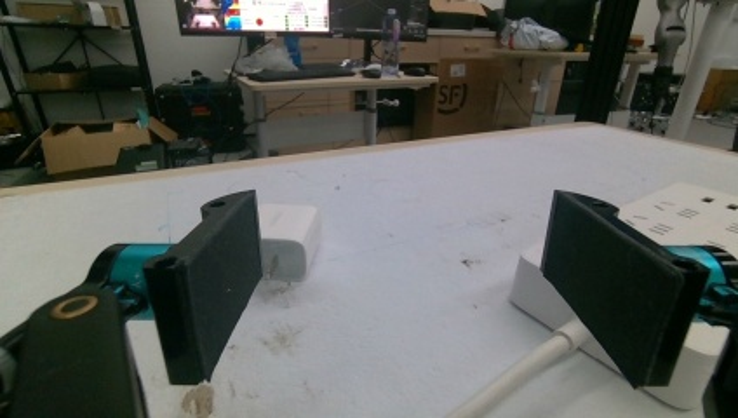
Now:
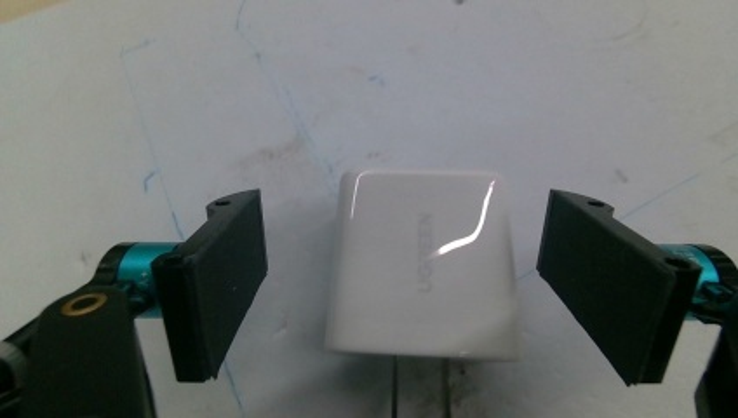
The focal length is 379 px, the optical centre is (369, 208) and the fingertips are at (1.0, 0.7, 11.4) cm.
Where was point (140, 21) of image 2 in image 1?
[181, 185]
